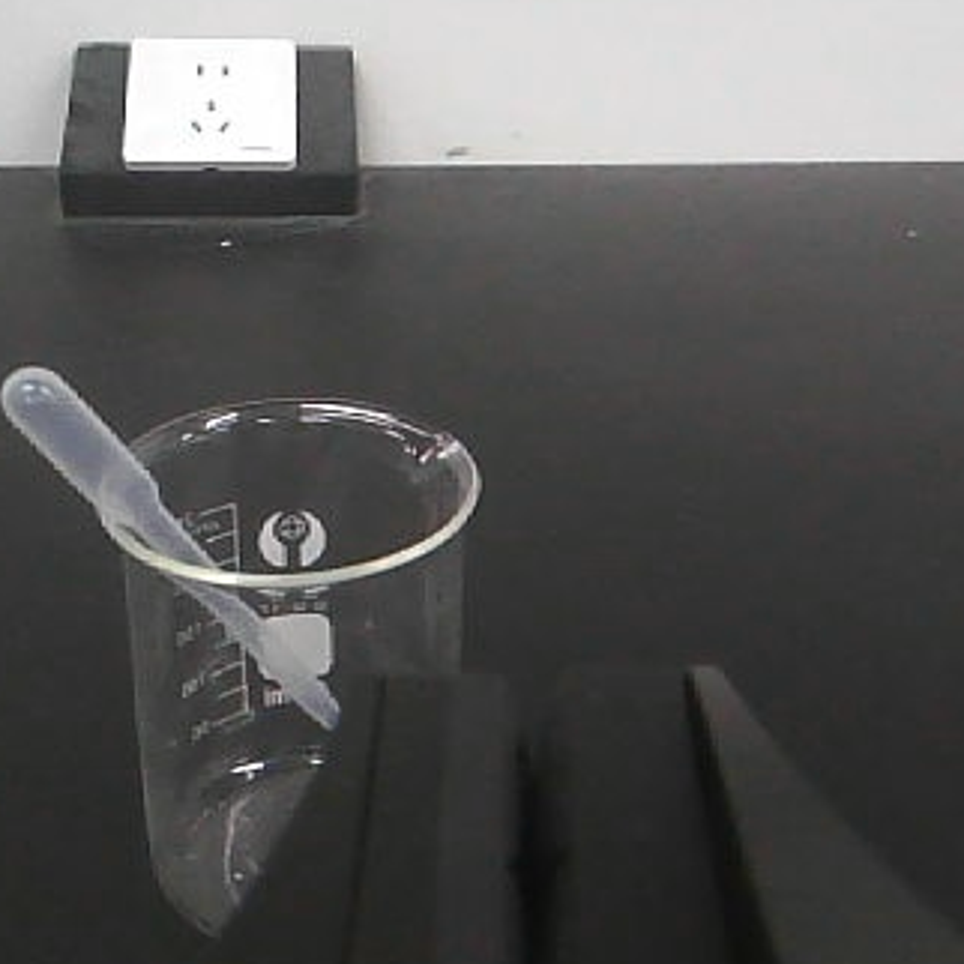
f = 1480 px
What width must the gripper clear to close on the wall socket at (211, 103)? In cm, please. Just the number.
8.5
